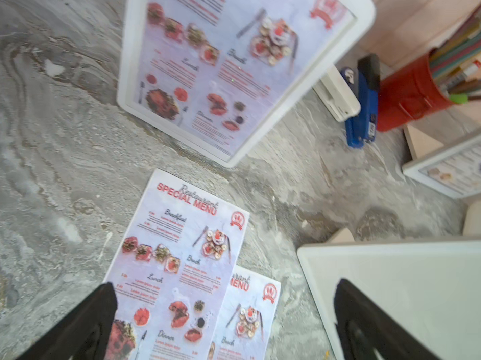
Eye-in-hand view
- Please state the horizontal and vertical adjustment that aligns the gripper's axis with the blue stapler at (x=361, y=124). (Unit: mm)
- right by 234 millimeters and down by 33 millimeters
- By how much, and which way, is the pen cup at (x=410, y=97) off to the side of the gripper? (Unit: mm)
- right by 298 millimeters
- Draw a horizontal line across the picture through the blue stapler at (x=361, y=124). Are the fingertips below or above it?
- below
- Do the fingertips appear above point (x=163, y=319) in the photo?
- yes
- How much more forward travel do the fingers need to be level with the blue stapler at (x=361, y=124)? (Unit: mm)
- 309 millimeters
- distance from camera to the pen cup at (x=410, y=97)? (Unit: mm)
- 361 millimeters
